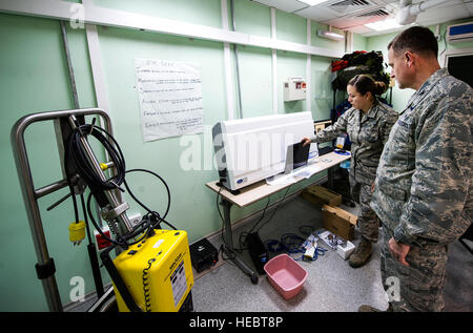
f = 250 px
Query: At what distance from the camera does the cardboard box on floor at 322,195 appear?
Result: I'd estimate 244.2 cm.
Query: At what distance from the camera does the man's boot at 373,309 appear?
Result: I'd estimate 143.2 cm.
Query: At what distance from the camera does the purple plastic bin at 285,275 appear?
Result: I'd estimate 174.1 cm.
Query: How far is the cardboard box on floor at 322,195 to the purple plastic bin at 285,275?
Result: Around 97.4 cm, point to point.
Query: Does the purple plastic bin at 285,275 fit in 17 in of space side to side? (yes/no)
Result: Yes
